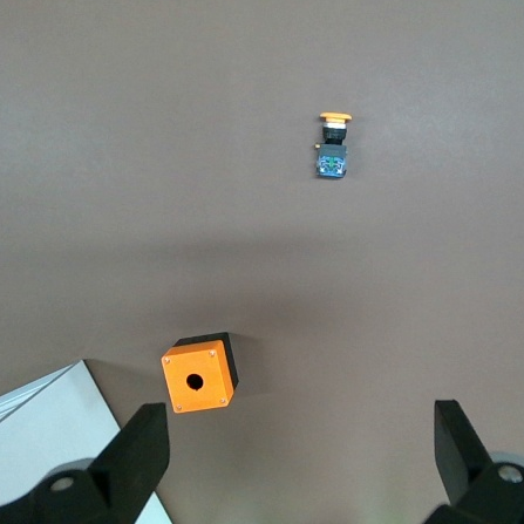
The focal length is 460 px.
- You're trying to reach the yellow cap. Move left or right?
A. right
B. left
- A
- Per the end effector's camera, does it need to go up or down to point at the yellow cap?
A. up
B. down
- A
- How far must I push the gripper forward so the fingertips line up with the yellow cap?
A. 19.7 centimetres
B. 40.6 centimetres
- B
